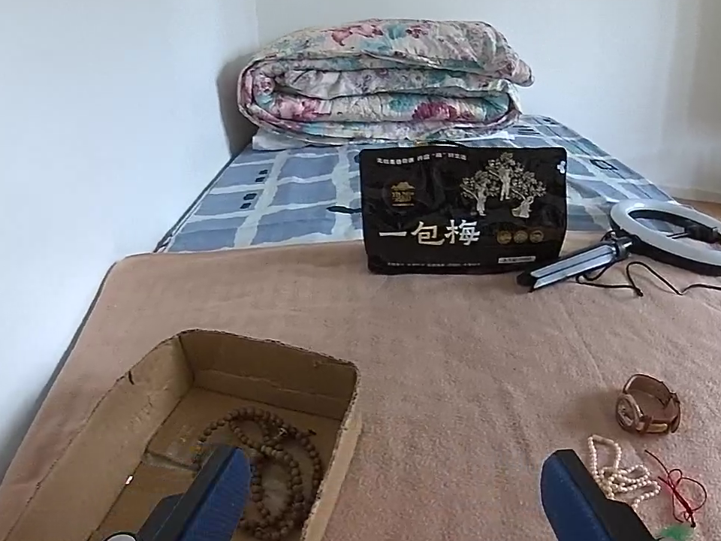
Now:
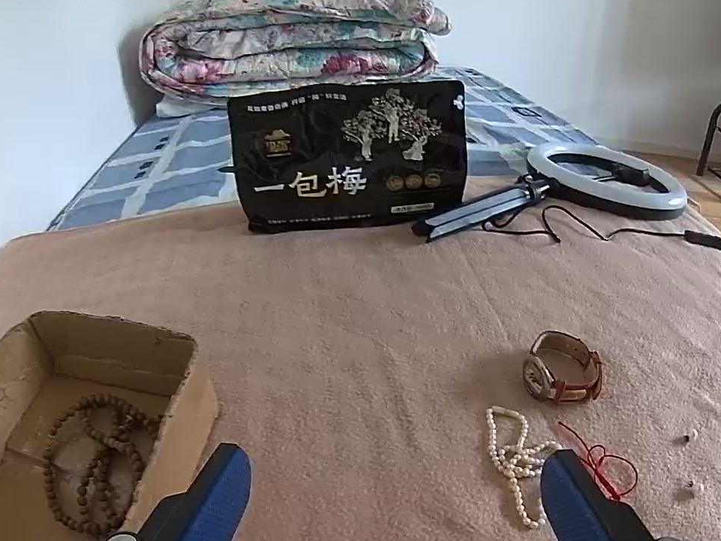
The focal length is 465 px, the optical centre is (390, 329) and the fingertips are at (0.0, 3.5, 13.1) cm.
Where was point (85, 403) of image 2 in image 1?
[236, 415]
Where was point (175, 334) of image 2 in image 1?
[337, 360]
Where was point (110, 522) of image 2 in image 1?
[267, 520]
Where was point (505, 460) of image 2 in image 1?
[604, 478]
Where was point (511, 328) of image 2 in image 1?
[605, 371]
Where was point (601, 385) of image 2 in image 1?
[679, 421]
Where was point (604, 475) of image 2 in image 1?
[680, 493]
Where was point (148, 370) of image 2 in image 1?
[297, 390]
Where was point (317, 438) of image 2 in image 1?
[451, 455]
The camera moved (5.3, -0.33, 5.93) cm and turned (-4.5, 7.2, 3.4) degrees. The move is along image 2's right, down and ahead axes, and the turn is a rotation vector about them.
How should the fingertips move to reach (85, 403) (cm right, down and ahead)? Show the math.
In image 1: (236, 415)
Lens distortion: too large to triangulate
Estimated depth ≈ 26.6 cm
Right of the camera ≈ -21.0 cm
Down from the camera ≈ 5.1 cm
From the fingertips = (right, down, depth) - fingertips = (-21.0, 5.1, 26.6) - (0.0, 3.5, 13.1) = (-21.0, 1.6, 13.5) cm
Is that point where the fingertips would close? no
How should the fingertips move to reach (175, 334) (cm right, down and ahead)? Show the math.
In image 1: (337, 360)
Lens distortion: too large to triangulate
Estimated depth ≈ 25.9 cm
Right of the camera ≈ -13.0 cm
Down from the camera ≈ 0.3 cm
From the fingertips = (right, down, depth) - fingertips = (-13.0, 0.3, 25.9) - (0.0, 3.5, 13.1) = (-13.0, -3.2, 12.8) cm
Is that point where the fingertips would close? no
